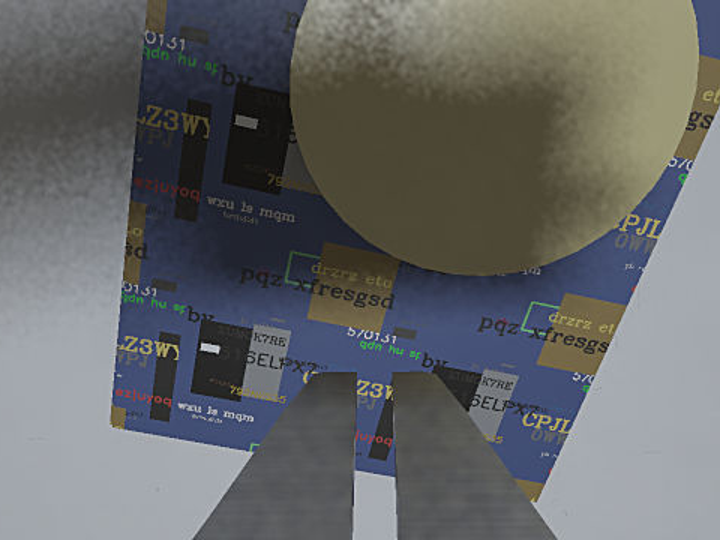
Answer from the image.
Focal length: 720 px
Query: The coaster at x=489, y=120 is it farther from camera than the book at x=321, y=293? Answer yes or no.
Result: no
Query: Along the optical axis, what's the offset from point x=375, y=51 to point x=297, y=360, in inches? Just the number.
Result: 1.7
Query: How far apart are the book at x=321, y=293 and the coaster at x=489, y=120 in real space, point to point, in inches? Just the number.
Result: 2.4
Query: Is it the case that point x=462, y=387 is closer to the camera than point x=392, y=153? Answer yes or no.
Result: no
